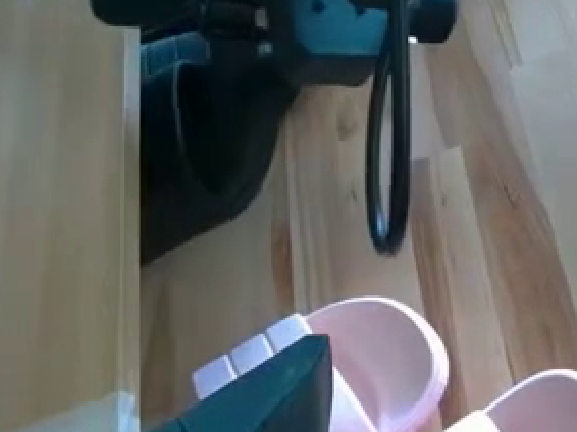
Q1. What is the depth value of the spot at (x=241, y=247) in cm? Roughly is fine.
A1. 50

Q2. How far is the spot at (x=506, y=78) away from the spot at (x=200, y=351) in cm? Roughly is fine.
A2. 28

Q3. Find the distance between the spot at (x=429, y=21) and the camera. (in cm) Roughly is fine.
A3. 29

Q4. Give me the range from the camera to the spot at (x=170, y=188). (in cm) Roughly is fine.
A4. 47

